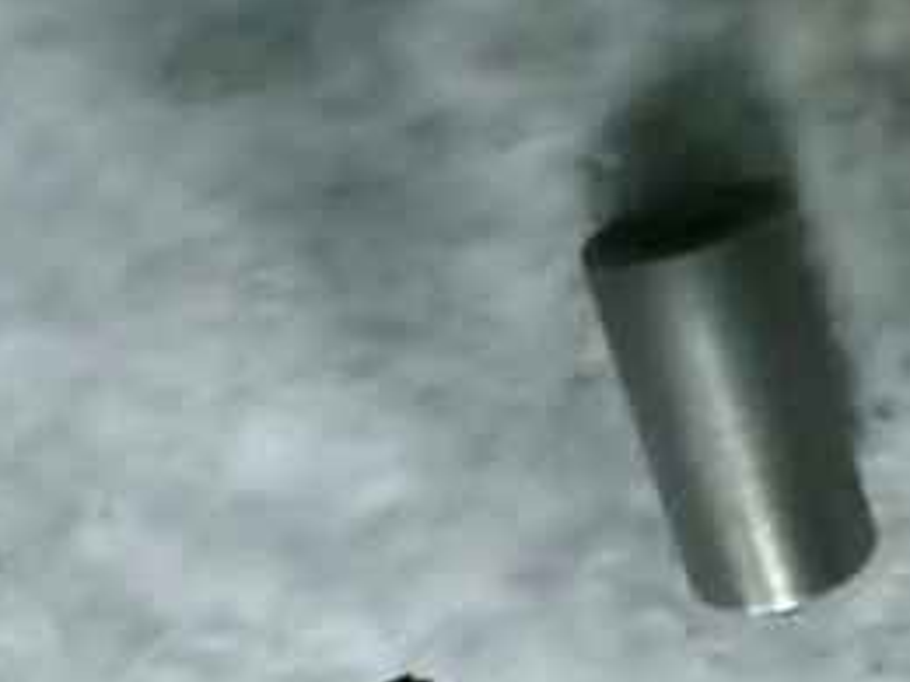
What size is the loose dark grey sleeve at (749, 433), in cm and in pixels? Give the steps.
Real size ≈ 3.8 cm
Edges: (679, 197), (801, 603)
Size in pixels = √((801 - 679)² + (603 - 197)²) = 424 px
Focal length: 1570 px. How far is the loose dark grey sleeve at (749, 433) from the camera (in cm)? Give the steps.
Depth = focal length · real size / size in pixels = 1570 · 3.8 / 424 = 14.1 cm
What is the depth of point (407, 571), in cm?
15.3
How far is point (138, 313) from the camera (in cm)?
14.2
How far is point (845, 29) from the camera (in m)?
0.136
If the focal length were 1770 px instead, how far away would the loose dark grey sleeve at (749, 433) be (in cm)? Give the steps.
Depth = focal length · real size / size in pixels = 1770 · 3.8 / 424 = 15.9 cm
